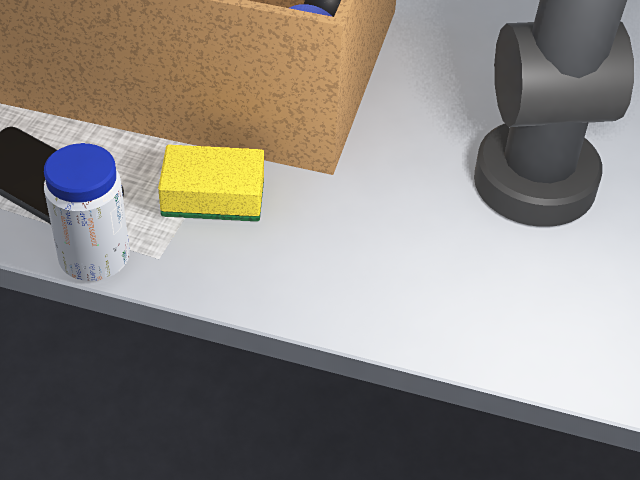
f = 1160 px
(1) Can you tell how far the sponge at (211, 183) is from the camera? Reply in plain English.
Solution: Close to 39.5 inches.
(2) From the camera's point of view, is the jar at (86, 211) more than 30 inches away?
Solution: yep
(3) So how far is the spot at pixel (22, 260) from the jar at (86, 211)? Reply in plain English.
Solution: Around 4.5 inches.
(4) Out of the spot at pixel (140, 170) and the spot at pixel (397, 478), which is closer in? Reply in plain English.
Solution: The spot at pixel (140, 170) is closest.
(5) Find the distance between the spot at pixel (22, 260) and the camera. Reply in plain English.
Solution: Approximately 38.8 inches.
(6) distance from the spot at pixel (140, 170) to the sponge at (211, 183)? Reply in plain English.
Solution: Around 3.7 inches, point to point.
